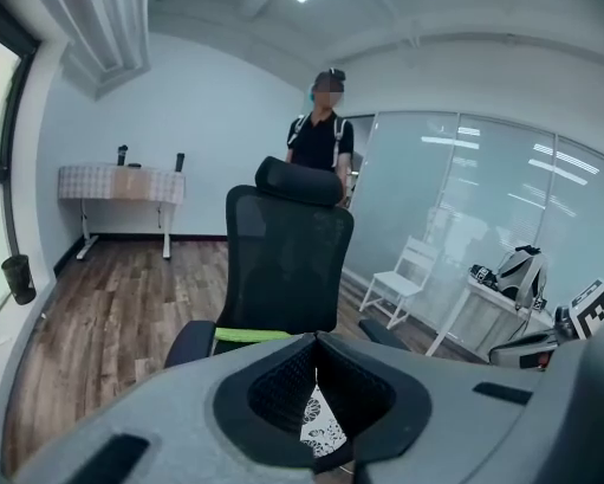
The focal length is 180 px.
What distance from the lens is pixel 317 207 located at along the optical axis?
710mm

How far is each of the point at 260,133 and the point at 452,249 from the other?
2.662 m

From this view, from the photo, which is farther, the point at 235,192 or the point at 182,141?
the point at 182,141

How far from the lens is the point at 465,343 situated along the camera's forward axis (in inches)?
49.40

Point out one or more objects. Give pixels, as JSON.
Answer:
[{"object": "cushion", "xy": [324, 421]}]

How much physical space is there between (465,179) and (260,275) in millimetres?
2107

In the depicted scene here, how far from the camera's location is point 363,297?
1.939 m

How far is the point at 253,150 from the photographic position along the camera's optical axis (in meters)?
2.187

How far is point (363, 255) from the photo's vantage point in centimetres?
229.1

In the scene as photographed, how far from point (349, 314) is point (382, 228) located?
1.135m

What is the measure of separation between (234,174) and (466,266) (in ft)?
9.294

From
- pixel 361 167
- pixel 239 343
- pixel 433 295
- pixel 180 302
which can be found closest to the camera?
pixel 239 343

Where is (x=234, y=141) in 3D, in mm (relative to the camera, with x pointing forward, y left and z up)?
(2023, 852, 1265)

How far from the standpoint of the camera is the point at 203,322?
400 millimetres

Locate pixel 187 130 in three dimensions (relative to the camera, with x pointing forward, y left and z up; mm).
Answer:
(1683, 1322, 1278)

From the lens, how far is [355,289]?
2.086 m

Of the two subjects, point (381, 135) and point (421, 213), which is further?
point (381, 135)

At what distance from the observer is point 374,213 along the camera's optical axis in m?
2.194
